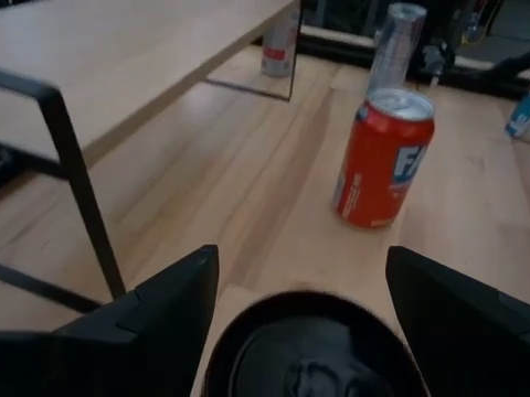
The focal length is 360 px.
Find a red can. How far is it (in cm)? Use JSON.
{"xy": [383, 160], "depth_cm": 29.4}
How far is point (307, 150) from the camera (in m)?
0.448
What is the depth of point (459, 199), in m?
0.402
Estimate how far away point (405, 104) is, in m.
0.287
